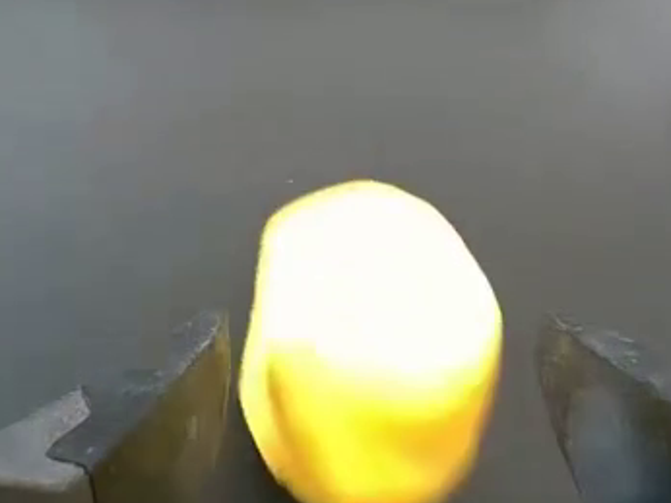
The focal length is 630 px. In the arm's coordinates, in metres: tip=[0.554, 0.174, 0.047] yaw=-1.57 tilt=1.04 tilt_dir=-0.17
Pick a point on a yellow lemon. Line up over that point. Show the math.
Yellow lemon: at (373, 338)
Going straight down, the gripper lands at: (387, 337)
Error right in the image ≈ -0.003 m
Error up in the image ≈ -0.002 m
Image right, in the arm's axes = (cos(yaw), sin(yaw)) = (cos(-1.57), sin(-1.57)) = (0.001, -1.000)
Image up, in the arm's axes = (-sin(yaw), cos(yaw)) = (1.000, 0.001)
Move = error right · image right + error up · image up = -0.003 · (0.001, -1.000) + (-0.002) · (1.000, 0.001) = (-0.002, 0.003) m
Goal = tip + move = (0.554, 0.174) + (-0.002, 0.003) = (0.552, 0.177) m
Distance to move = √((-0.002)² + 0.003²) = 0.004 m
Lined up before moving (within 0.02 m)? 0.004 < 0.02, so yes
